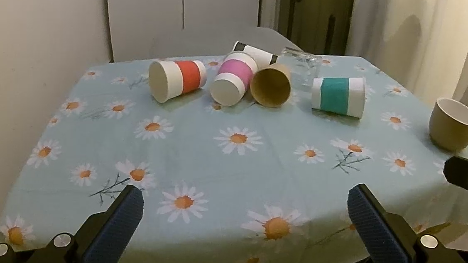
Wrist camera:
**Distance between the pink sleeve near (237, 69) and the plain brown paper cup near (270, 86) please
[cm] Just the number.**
6.7

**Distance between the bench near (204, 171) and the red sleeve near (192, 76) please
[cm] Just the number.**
20.1

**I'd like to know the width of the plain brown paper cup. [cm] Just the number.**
7.1

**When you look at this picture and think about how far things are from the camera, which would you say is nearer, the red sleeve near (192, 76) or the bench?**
bench

